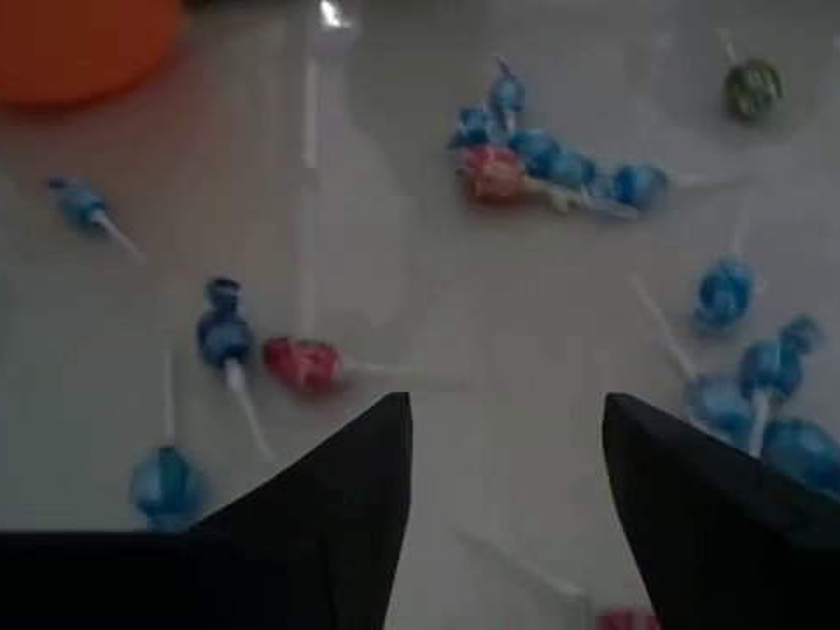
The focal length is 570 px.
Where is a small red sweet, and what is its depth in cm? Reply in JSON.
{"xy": [492, 172], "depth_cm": 26.7}
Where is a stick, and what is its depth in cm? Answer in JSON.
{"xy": [674, 349], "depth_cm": 22.2}
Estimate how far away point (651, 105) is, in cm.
32.7
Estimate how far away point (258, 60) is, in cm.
38.5
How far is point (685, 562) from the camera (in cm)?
7.6
